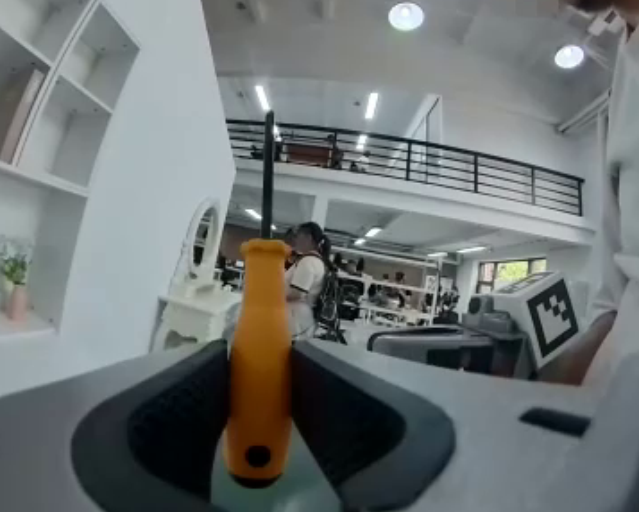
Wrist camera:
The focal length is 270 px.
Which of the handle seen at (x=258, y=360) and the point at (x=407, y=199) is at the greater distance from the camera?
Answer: point at (x=407, y=199)
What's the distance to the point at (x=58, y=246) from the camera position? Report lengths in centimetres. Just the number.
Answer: 66.4
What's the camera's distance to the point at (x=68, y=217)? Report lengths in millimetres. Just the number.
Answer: 669
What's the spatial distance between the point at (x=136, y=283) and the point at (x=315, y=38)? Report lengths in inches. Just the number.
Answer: 200.7
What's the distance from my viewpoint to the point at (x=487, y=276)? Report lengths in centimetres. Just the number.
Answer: 645.5
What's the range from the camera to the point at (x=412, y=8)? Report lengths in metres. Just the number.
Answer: 2.780
